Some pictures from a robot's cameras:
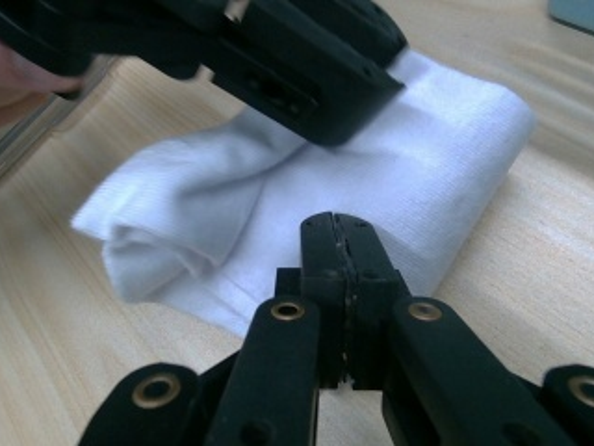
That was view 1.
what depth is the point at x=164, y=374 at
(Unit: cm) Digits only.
5.7
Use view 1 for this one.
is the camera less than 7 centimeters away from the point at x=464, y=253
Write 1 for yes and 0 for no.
0
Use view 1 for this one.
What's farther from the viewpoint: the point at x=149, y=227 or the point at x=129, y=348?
point at x=129, y=348
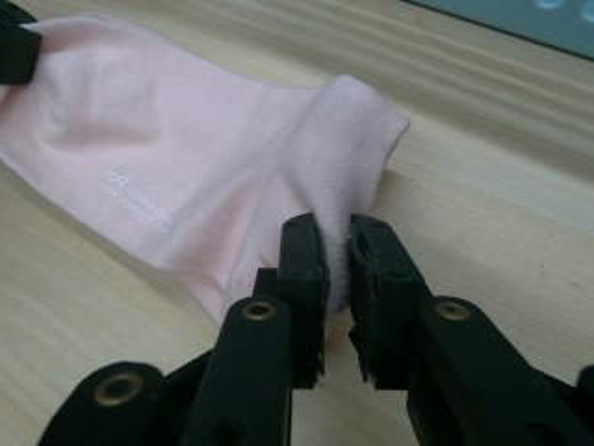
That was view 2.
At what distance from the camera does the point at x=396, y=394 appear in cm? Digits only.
12.5
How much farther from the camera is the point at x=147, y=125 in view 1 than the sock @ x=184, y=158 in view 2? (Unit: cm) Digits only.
3.2
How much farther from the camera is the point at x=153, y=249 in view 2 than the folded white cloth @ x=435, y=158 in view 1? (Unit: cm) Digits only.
4.2
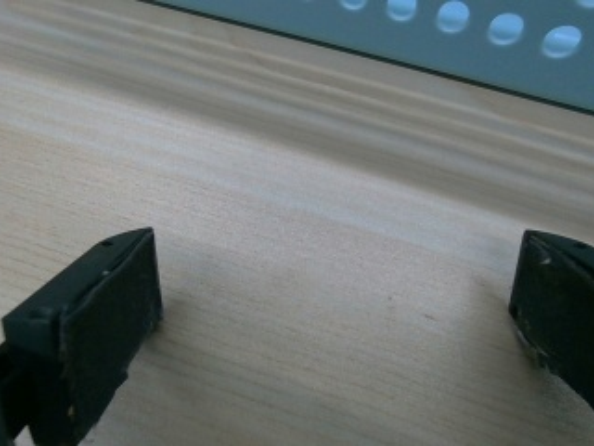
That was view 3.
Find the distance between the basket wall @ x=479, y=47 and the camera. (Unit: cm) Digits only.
12.0
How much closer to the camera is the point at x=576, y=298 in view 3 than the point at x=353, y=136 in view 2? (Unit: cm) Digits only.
3.9
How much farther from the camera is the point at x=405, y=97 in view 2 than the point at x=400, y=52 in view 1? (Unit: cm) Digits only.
6.2
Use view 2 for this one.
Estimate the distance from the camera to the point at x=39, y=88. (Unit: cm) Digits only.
15.7
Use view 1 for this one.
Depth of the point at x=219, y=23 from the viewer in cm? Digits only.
8.1
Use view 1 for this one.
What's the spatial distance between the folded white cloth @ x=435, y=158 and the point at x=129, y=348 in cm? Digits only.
12.1
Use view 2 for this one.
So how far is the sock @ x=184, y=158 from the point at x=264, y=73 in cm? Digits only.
5.2
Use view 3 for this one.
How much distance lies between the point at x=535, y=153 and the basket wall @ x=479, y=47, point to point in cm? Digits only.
3.6
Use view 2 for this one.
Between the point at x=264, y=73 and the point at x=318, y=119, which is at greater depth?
point at x=264, y=73
